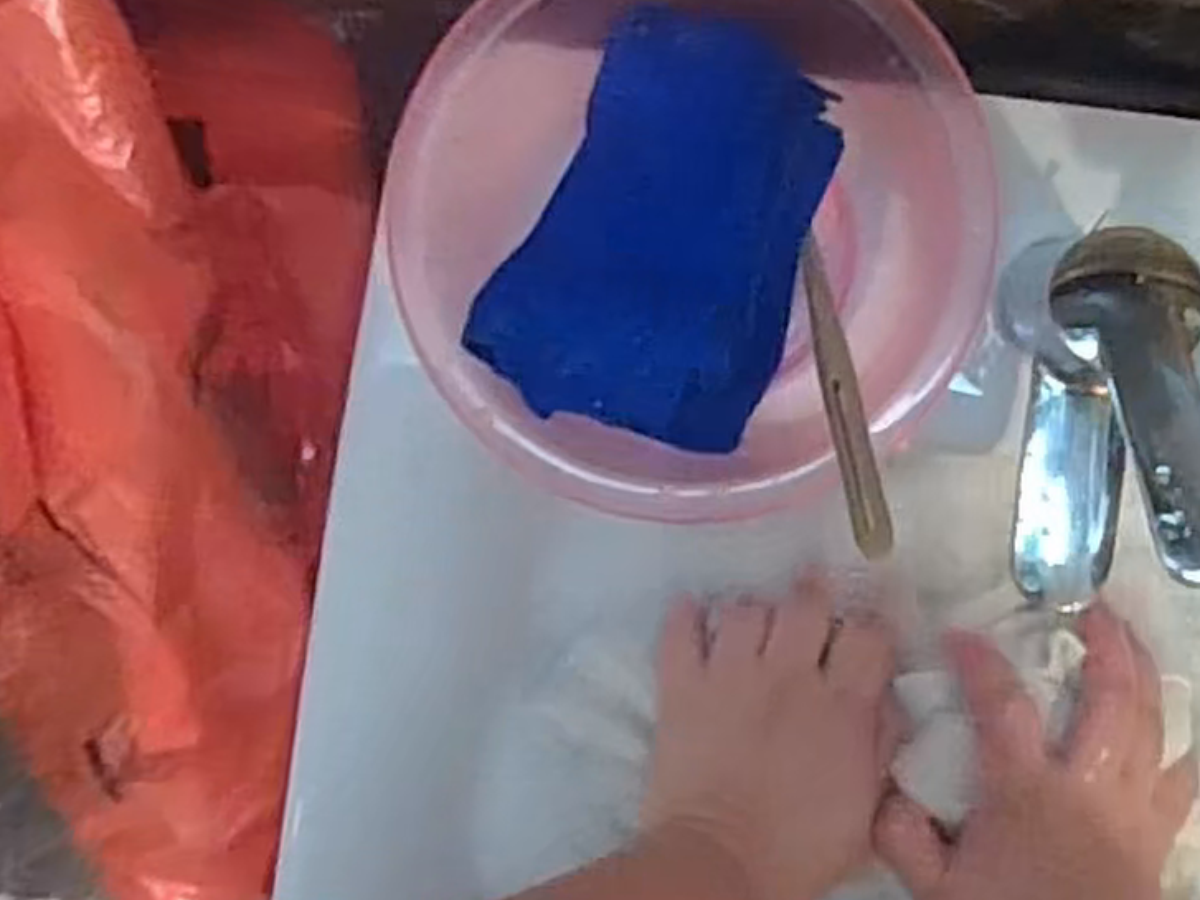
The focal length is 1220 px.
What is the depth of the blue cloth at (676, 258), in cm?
42.7
